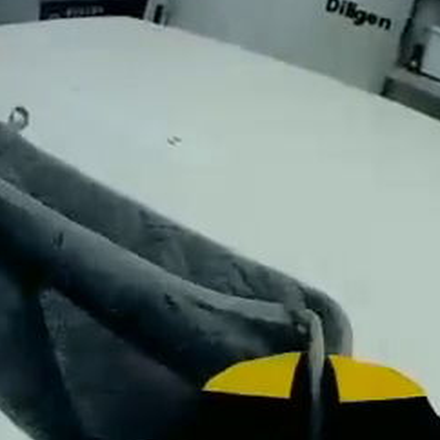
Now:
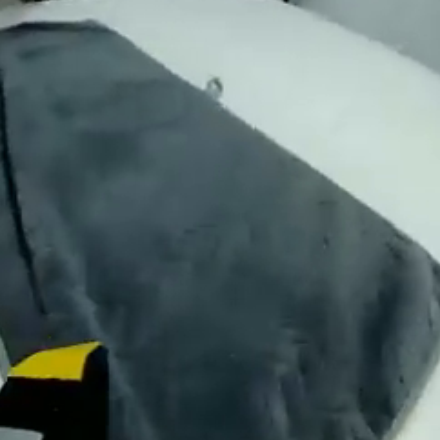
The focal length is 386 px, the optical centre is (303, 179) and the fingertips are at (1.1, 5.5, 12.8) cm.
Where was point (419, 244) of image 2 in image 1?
[281, 273]
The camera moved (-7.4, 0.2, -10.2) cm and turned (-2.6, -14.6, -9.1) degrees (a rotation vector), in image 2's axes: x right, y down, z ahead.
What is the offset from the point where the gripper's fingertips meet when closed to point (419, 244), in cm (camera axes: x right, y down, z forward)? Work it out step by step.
In image 1: (281, 273)
Lens distortion: too large to triangulate
Depth ≈ 32.1 cm
Right of the camera ≈ 10.0 cm
Down from the camera ≈ 5.7 cm
Offset = (right, down, depth) − fingertips = (10.0, 5.7, 32.1) − (1.1, 5.5, 12.8) = (8.9, 0.2, 19.3) cm
Between the fingers? no
